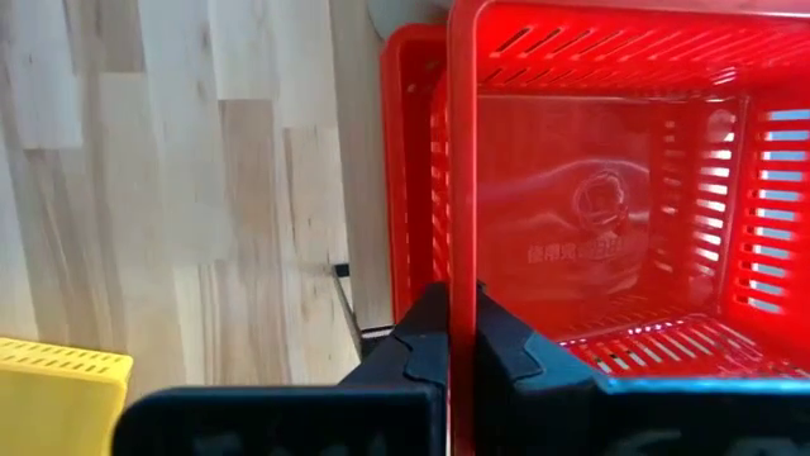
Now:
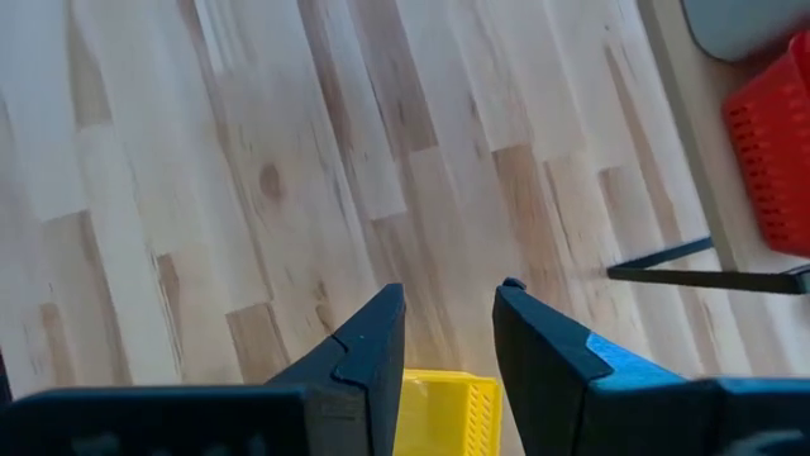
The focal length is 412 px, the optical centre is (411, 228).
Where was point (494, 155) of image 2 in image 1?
[223, 103]
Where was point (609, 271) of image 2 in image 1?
[332, 269]
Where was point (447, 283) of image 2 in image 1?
[127, 245]
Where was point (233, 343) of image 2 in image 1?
out of view
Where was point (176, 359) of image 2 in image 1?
out of view
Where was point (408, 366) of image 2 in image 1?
[51, 336]
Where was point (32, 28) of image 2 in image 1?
out of view
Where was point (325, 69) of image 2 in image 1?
out of view
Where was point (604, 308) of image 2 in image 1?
[321, 308]
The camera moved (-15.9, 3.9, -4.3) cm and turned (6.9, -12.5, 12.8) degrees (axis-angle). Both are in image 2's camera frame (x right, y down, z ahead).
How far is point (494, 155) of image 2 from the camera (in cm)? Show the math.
In image 1: (223, 103)
Lens distortion: small
With the camera's turn undone = (223, 103) rotated by (-6.9, 12.5, -12.8) degrees = (310, 193)
Disparity in x = 310 - 494 = -184 px
Pixels from centre = 310 - 411 = -101 px
Depth = (focal length * move right - pixels from centre * move ahead) / disparity = (412 * (-15.9) - (-101) * (-4.3)) / (-184) = (-6550.8 - 434.3) / (-184) = -6985.1 / (-184) = 38.0 cm
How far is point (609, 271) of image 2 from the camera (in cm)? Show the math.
In image 1: (332, 269)
Lens distortion: small
With the camera's turn undone = (332, 269) rotated by (-6.9, 12.5, -12.8) degrees = (438, 325)
Disparity in x = 438 - 609 = -171 px
Pixels from centre = 438 - 411 = 27 px
Depth = (focal length * move right - pixels from centre * move ahead) / disparity = (412 * (-15.9) - 27 * (-4.3)) / (-171) = (-6550.8 - (-116.1)) / (-171) = -6434.7 / (-171) = 37.6 cm
